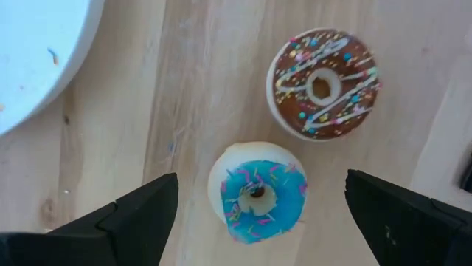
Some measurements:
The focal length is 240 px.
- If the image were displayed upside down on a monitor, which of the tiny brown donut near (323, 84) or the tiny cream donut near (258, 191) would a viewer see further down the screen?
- the tiny brown donut
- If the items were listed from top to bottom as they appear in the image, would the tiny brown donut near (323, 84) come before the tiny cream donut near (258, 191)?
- yes
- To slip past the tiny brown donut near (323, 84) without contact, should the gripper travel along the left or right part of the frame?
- left
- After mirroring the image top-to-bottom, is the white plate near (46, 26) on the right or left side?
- left
